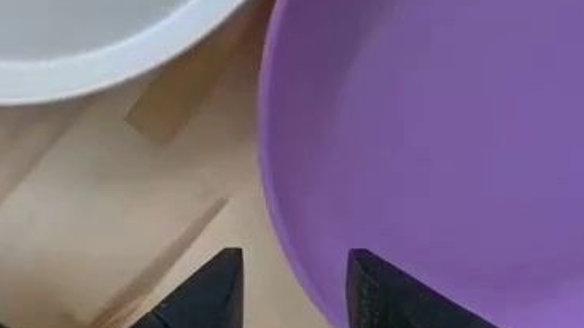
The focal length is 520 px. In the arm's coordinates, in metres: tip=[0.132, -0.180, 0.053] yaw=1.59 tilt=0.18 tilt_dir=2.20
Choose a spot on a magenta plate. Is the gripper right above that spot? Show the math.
Magenta plate: at (511, 97)
Where the gripper would land: (262, 200)
Offset right in the picture ≈ 0.092 m
Offset up in the picture ≈ 0.029 m
Picture right, in the arm's axes = (cos(yaw), sin(yaw)) = (cos(1.59), sin(1.59)) = (-0.019, 1.000)
Picture up, in the arm's axes = (-sin(yaw), cos(yaw)) = (-1.000, -0.019)
Move = offset right × picture right + offset up × picture up = 0.092 × (-0.019, 1.000) + 0.029 × (-1.000, -0.019) = (-0.031, 0.091) m
Goal = tip + move = (0.132, -0.180) + (-0.031, 0.091) = (0.101, -0.089) m
Length of the move = √((-0.031)² + 0.091²) = 0.096 m
Lined up (within 0.02 m)? 0.096 ≥ 0.02, so no
